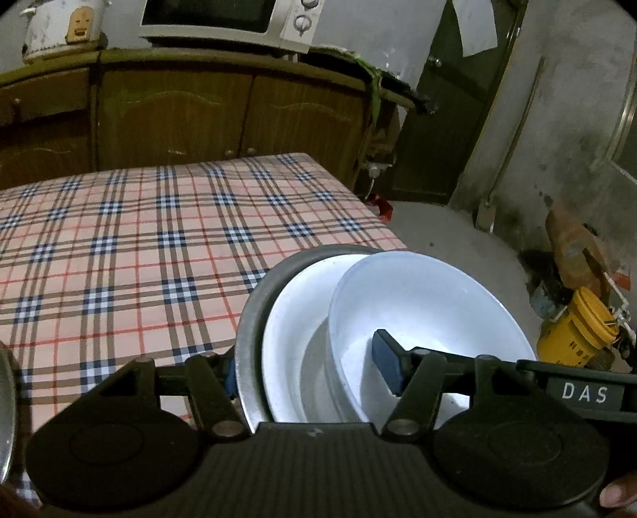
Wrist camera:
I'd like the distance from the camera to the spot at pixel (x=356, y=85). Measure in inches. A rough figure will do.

27in

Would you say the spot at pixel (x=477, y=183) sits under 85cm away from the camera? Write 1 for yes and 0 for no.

0

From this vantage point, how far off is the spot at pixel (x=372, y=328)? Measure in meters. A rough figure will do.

0.16m

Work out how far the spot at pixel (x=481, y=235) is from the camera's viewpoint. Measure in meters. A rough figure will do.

1.96m

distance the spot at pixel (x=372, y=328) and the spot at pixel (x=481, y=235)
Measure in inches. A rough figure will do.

85in

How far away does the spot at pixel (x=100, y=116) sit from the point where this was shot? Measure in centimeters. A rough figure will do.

47cm

